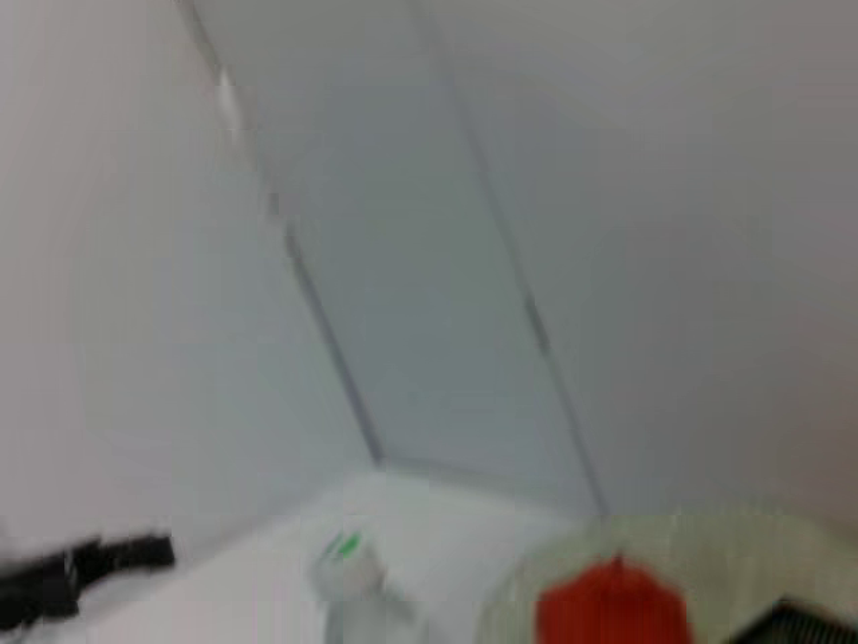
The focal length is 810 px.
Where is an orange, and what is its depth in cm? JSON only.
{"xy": [614, 612], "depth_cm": 45.7}
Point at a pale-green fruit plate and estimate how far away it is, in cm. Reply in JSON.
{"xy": [729, 534], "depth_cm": 52.3}
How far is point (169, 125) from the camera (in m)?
0.889
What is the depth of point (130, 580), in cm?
87.9
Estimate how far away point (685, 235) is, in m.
0.500
